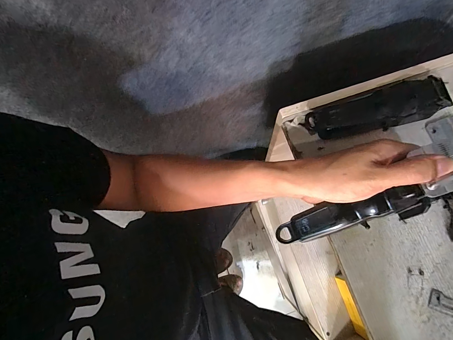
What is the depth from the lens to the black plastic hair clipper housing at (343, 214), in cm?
28.6
